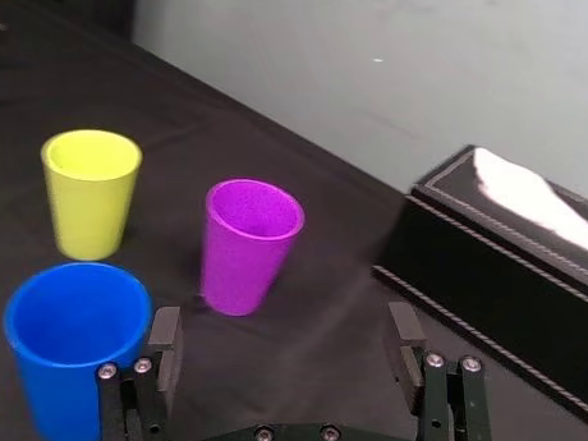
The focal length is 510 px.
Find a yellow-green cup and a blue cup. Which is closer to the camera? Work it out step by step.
Yellow-green cup: pixel (91, 192), depth ~ 33.1 cm
Blue cup: pixel (78, 348), depth ~ 29.0 cm
Depths: 29.0 < 33.1
Closer: blue cup
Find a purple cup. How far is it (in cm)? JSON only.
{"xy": [252, 246], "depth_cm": 31.3}
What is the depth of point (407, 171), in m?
0.829
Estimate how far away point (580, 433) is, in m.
0.333
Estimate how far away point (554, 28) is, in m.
0.635
